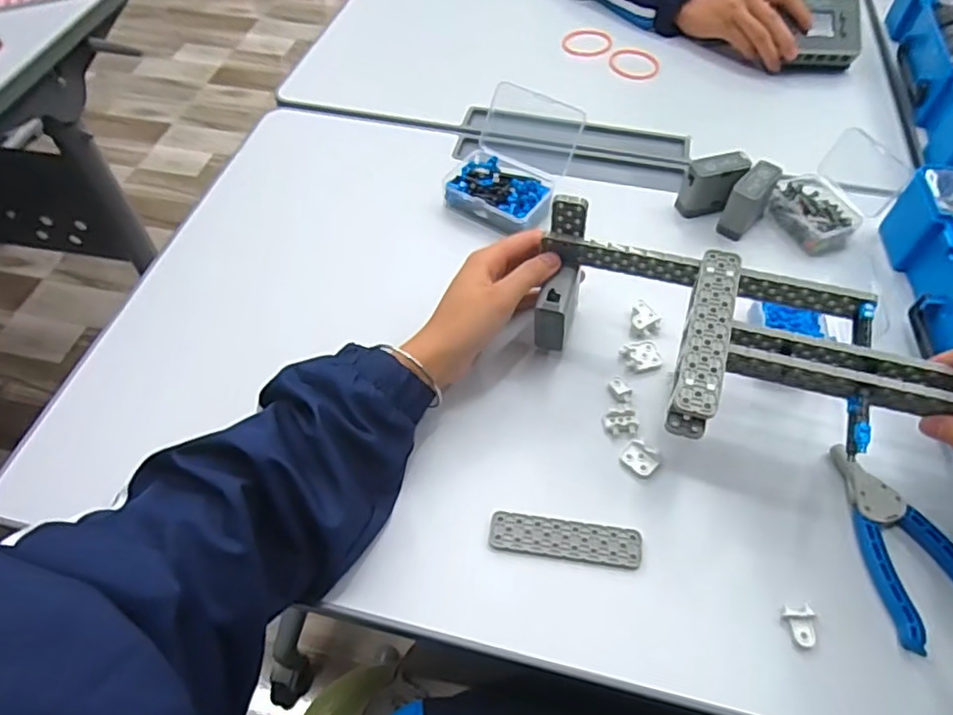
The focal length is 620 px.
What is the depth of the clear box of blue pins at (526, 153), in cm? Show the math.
Edge pixels: (545, 94), (486, 224)
True size ≈ 13.5 cm
Size in the image = √((545 − 486)² + (224 − 94)²) = 143 px
Distance from the camera = focal length × true size ÷ size in the image = 620 × 13.5 ÷ 143 = 58.5 cm
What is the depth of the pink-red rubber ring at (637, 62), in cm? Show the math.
Edge pixels: (608, 60), (659, 69)
True size ≈ 6.4 cm
Size in the image = √((659 − 608)² + (69 − 60)²) = 52 px
Distance from the camera = focal length × true size ÷ size in the image = 620 × 6.4 ÷ 52 = 76.3 cm
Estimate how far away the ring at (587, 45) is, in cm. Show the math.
Edge pixels: (561, 43), (613, 43)
True size ≈ 6.6 cm
Size in the image = 613 − 561 = 52 px
Distance from the camera = focal length × true size ÷ size in the image = 620 × 6.6 ÷ 52 = 78.7 cm
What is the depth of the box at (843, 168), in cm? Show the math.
Edge pixels: (786, 233), (885, 147)
True size ≈ 12.2 cm
Size in the image = √((885 − 786)² + (233 − 147)²) = 131 px
Distance from the camera = focal length × true size ÷ size in the image = 620 × 12.2 ÷ 131 = 57.7 cm
